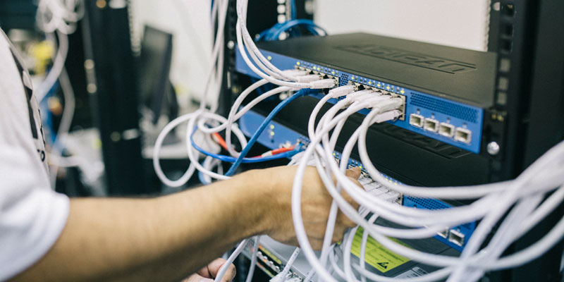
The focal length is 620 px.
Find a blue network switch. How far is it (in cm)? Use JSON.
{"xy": [292, 138], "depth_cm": 80.3}
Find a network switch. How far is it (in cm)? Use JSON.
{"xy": [402, 76], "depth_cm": 67.2}
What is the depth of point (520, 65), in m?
0.541
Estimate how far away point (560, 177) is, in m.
0.515
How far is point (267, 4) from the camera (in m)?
0.929
